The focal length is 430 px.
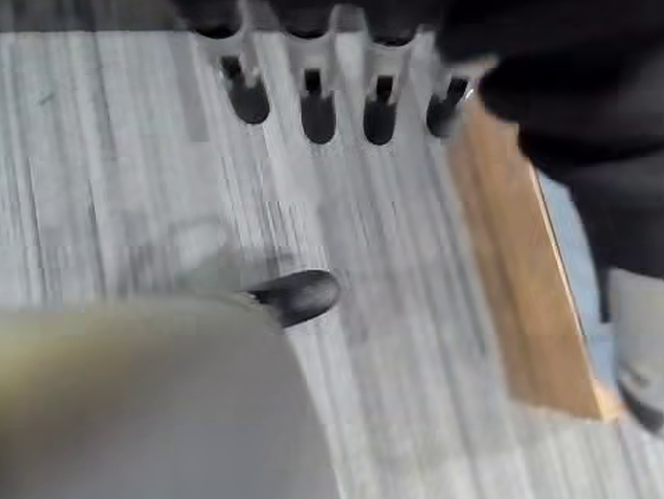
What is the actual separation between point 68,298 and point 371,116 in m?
0.582

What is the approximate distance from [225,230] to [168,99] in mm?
221

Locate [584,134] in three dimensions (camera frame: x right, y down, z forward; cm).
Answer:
(3.5, -1.6, 5.8)

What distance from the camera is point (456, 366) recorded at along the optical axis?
68.8 cm

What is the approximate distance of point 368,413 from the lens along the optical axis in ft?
2.126

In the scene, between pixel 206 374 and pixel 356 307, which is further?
pixel 356 307

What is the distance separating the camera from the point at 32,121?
64.2 cm

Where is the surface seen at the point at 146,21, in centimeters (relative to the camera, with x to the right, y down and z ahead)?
(-28.7, -35.6, 70.3)

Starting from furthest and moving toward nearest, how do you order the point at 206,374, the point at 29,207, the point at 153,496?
the point at 29,207
the point at 206,374
the point at 153,496

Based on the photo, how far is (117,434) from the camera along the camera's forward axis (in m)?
0.119

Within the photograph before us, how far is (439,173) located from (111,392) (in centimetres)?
70.1

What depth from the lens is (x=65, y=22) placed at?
0.676m

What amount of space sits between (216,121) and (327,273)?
298 millimetres

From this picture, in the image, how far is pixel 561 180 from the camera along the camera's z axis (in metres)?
0.075

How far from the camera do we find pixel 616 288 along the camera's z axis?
0.258 ft

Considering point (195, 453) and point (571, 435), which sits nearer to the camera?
point (195, 453)

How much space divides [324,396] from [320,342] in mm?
78

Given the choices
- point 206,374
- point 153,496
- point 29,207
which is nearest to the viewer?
point 153,496

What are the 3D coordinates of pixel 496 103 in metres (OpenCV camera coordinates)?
(0.028, -0.025, 0.072)

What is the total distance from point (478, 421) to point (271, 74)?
0.656 m

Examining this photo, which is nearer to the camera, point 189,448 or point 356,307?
point 189,448

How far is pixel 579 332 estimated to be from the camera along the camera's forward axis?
0.582 meters

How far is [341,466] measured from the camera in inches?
24.61
